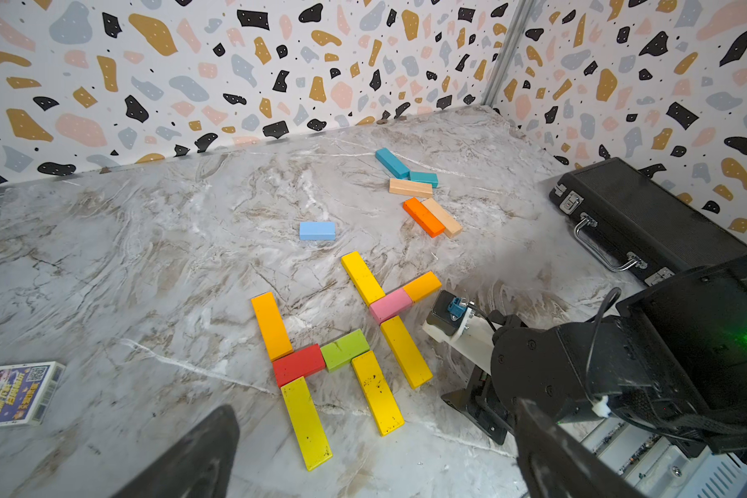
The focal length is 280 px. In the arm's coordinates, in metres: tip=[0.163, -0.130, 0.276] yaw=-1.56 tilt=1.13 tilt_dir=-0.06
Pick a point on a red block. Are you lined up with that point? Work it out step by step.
Red block: pixel (297, 365)
Spot straight below the gripper: (340, 467)
Error right in the image ~ -0.061 m
Error up in the image ~ 0.097 m
Image right, in the arm's axes = (cos(yaw), sin(yaw)) = (cos(-1.56), sin(-1.56)) = (0.011, -1.000)
Image up, in the arm's axes = (-sin(yaw), cos(yaw)) = (1.000, 0.011)
Move = error right * image right + error up * image up = -0.061 * (0.011, -1.000) + 0.097 * (1.000, 0.011) = (0.096, 0.062) m
Target = tip + move = (0.163, -0.130) + (0.096, 0.062) = (0.259, -0.068) m
Length of the move = sqrt(0.096**2 + 0.062**2) = 0.114 m
Lined up (within 0.02 m)? 0.114 >= 0.02, so no
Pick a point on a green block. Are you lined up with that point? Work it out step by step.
Green block: pixel (350, 346)
Spot straight below the gripper: (340, 467)
Error right in the image ~ 0.003 m
Error up in the image ~ 0.122 m
Image right, in the arm's axes = (cos(yaw), sin(yaw)) = (cos(-1.56), sin(-1.56)) = (0.011, -1.000)
Image up, in the arm's axes = (-sin(yaw), cos(yaw)) = (1.000, 0.011)
Move = error right * image right + error up * image up = 0.003 * (0.011, -1.000) + 0.122 * (1.000, 0.011) = (0.122, -0.002) m
Target = tip + move = (0.163, -0.130) + (0.122, -0.002) = (0.285, -0.132) m
Length of the move = sqrt(0.122**2 + (-0.002)**2) = 0.122 m
Lined up (within 0.02 m)? 0.122 >= 0.02, so no
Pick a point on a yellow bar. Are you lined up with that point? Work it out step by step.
Yellow bar: pixel (377, 393)
Spot straight below the gripper: (340, 467)
Error right in the image ~ 0.040 m
Error up in the image ~ 0.069 m
Image right, in the arm's axes = (cos(yaw), sin(yaw)) = (cos(-1.56), sin(-1.56)) = (0.011, -1.000)
Image up, in the arm's axes = (-sin(yaw), cos(yaw)) = (1.000, 0.011)
Move = error right * image right + error up * image up = 0.040 * (0.011, -1.000) + 0.069 * (1.000, 0.011) = (0.069, -0.039) m
Target = tip + move = (0.163, -0.130) + (0.069, -0.039) = (0.232, -0.169) m
Length of the move = sqrt(0.069**2 + (-0.039)**2) = 0.079 m
Lined up (within 0.02 m)? 0.079 >= 0.02, so no
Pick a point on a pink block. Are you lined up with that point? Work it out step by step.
Pink block: pixel (397, 301)
Spot straight below the gripper: (340, 467)
Error right in the image ~ 0.069 m
Error up in the image ~ 0.187 m
Image right, in the arm's axes = (cos(yaw), sin(yaw)) = (cos(-1.56), sin(-1.56)) = (0.011, -1.000)
Image up, in the arm's axes = (-sin(yaw), cos(yaw)) = (1.000, 0.011)
Move = error right * image right + error up * image up = 0.069 * (0.011, -1.000) + 0.187 * (1.000, 0.011) = (0.188, -0.067) m
Target = tip + move = (0.163, -0.130) + (0.188, -0.067) = (0.351, -0.197) m
Length of the move = sqrt(0.188**2 + (-0.067)**2) = 0.200 m
Lined up (within 0.02 m)? 0.200 >= 0.02, so no
